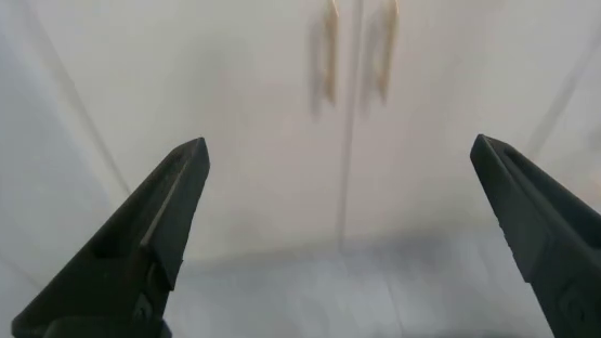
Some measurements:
(1) How far is point (462, 317) from where the picture was taken?
Solution: ~86.0 centimeters
(2) the depth at point (294, 252)?
Solution: ~85.0 centimeters
(3) the camera and point (445, 91) more than 100 centimeters apart? Yes or no?
Solution: no
(4) What depth would a depth sensor at the camera report for point (369, 238)?
Solution: ~86.3 centimeters
(5) Could you check which is nearer to the camera, point (61, 7) or point (499, 278)?
Solution: point (61, 7)
(6) I'd like to know the distance between point (462, 317) and point (369, 238).
Solution: ~30.6 centimeters
